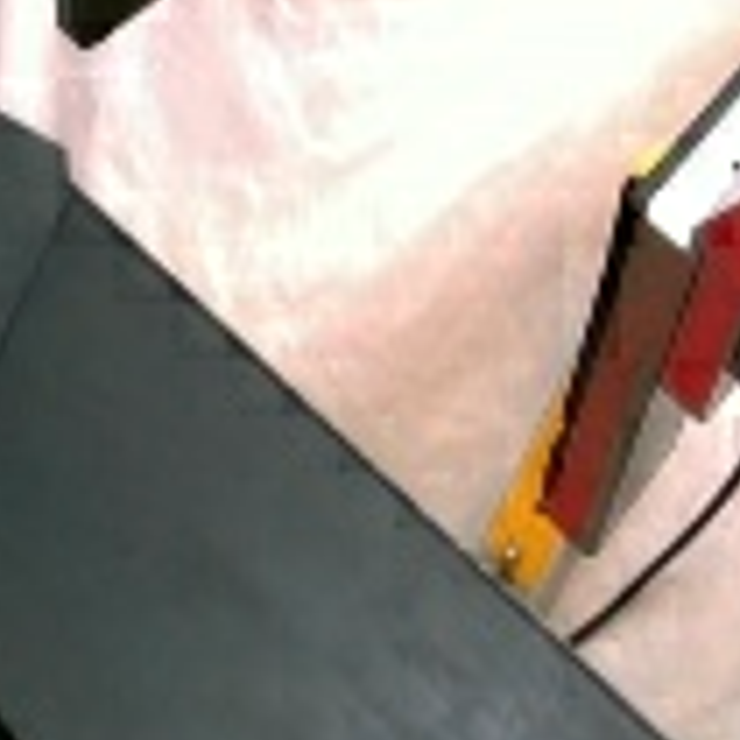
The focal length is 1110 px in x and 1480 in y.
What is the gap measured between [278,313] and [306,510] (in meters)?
0.168

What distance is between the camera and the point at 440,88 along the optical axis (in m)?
0.685

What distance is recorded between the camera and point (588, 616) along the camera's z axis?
2.005ft

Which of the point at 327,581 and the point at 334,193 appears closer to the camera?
the point at 327,581

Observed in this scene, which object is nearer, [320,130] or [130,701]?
[130,701]

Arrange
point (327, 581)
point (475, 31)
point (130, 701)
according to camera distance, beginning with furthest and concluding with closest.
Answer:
point (475, 31), point (327, 581), point (130, 701)

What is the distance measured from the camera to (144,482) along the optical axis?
54.3 cm

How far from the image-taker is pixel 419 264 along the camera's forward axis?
2.157 feet

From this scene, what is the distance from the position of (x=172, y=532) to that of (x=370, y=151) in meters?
0.252

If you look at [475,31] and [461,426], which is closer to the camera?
[461,426]

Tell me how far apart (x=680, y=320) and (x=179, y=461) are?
46.2 cm

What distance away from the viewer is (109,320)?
0.601 metres

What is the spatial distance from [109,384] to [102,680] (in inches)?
5.37

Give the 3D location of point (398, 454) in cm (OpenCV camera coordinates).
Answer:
(1.5, 3.7, 64.4)

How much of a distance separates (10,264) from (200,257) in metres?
0.163

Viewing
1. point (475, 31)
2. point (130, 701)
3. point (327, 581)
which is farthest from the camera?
point (475, 31)

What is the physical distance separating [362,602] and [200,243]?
290 millimetres

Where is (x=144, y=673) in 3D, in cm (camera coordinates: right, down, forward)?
(-10.2, 10.2, 48.6)

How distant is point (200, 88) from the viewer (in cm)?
77.0

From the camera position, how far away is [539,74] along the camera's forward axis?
0.653 metres

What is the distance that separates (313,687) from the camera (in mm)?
491

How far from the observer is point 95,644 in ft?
1.613

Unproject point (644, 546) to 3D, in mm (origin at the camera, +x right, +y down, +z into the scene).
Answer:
(145, 71, 605)
